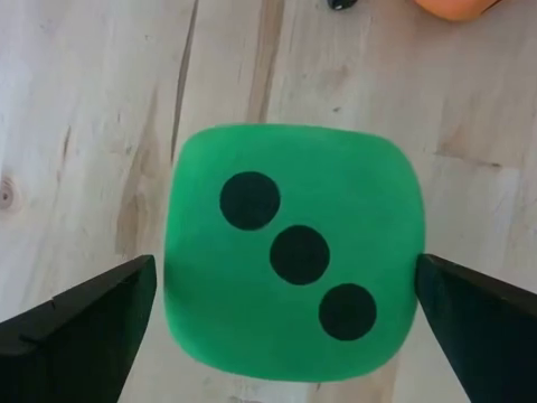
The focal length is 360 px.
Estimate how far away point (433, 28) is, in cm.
17.9
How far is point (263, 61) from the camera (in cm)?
18.1
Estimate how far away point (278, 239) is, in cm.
10.4
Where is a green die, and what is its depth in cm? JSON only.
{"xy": [293, 265], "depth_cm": 10.4}
